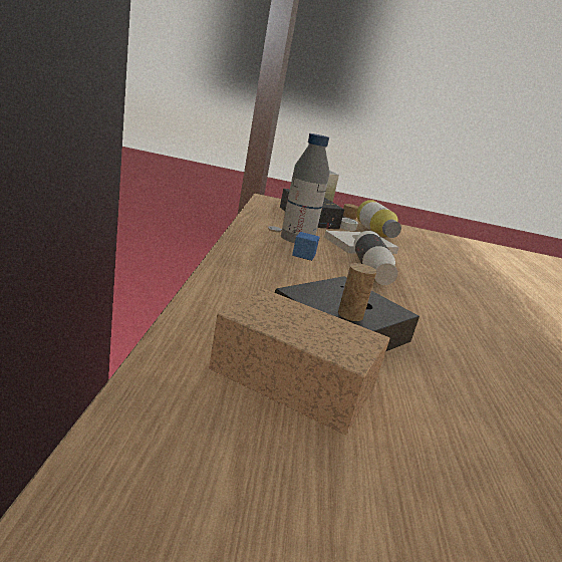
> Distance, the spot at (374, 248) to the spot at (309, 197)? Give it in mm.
~129 millimetres
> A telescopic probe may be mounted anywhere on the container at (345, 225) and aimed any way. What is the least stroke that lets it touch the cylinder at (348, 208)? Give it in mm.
~60 millimetres
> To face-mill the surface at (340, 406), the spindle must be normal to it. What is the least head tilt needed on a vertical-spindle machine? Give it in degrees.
~90°
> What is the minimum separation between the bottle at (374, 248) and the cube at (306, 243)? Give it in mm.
~58 millimetres
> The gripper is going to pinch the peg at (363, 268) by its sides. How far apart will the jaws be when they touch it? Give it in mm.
~24 millimetres
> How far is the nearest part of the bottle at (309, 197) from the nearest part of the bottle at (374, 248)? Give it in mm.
~61 millimetres
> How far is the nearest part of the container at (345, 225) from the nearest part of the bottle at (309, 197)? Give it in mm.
~118 millimetres
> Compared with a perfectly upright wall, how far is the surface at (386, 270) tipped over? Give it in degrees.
~0°
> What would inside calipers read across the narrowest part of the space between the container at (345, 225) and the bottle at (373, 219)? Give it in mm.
~14 millimetres
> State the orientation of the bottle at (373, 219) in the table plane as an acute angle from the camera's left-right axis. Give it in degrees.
~76°
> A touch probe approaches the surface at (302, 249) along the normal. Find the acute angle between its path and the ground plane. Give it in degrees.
~0°
